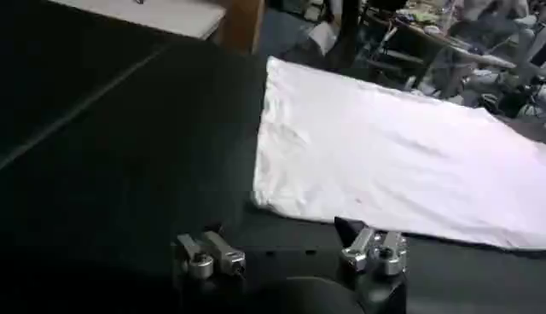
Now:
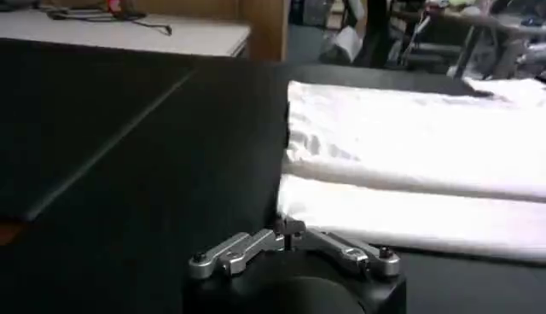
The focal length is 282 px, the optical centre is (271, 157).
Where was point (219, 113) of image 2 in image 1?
[184, 94]
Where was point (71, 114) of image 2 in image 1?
[35, 74]
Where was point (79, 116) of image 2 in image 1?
[44, 77]
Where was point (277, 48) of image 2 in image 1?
[250, 34]
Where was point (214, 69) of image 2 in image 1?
[184, 49]
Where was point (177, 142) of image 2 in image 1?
[142, 115]
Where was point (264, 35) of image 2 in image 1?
[239, 19]
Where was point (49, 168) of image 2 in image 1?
[13, 124]
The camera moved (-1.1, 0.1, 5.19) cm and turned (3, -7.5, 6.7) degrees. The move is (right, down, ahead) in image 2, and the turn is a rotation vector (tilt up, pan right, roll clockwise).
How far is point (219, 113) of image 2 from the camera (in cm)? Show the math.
Same point in image 1: (184, 94)
Lens distortion: small
Corrected for the turn = (184, 94) rotated by (-3, 7.5, -6.7) degrees = (218, 119)
Disparity in y = 119 - 113 = 6 px, too small to triangulate
Estimated depth ≈ 40.6 cm
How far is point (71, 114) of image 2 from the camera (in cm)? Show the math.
Same point in image 1: (35, 74)
Lens distortion: small
Corrected for the turn = (35, 74) rotated by (-3, 7.5, -6.7) degrees = (88, 120)
Disparity in x = 88 - 71 = 17 px
Pixels from centre = 88 - 271 = -183 px
Depth = (focal length · move right - pixels from centre · move ahead) / disparity = (282 · (-1.1) - (-183) · 5.19) / 17 = (-310.2 - (-949.77)) / 17 = 639.57 / 17 = 37.6 cm
